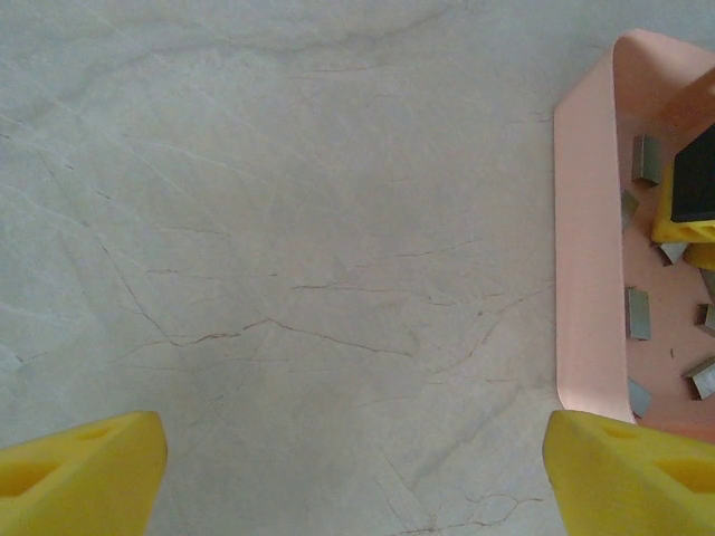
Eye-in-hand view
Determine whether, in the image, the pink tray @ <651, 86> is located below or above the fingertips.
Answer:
above
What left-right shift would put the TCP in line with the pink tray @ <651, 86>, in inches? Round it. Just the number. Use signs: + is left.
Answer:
-6
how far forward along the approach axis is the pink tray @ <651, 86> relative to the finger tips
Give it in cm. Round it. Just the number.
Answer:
17
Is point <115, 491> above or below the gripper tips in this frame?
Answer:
below
